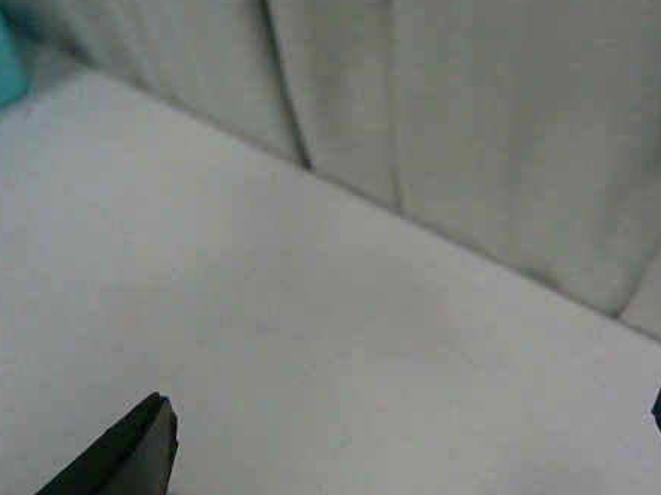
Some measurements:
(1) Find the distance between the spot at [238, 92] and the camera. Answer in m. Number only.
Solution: 0.414
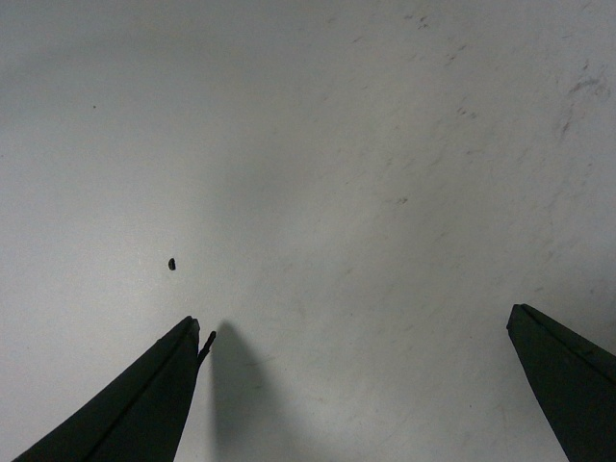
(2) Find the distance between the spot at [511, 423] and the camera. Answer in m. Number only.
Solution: 0.097
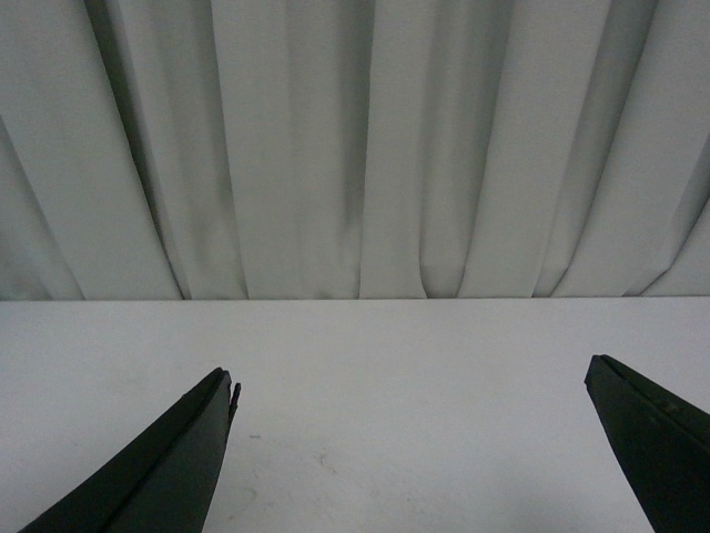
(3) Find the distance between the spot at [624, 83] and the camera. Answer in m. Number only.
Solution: 0.421
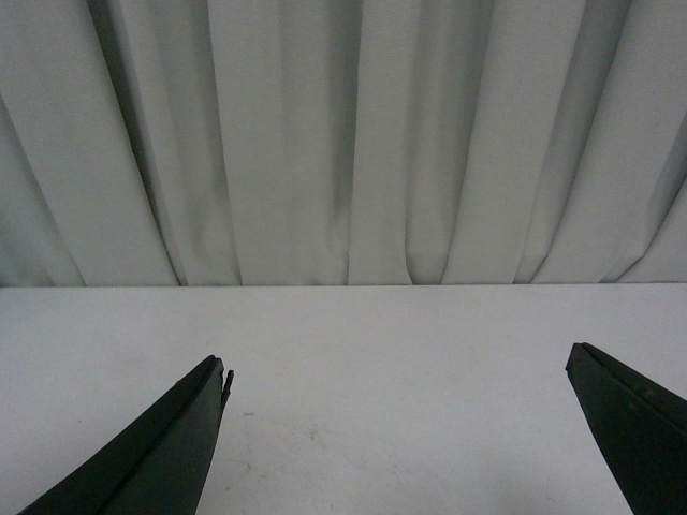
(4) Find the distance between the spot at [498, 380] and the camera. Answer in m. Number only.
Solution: 0.437
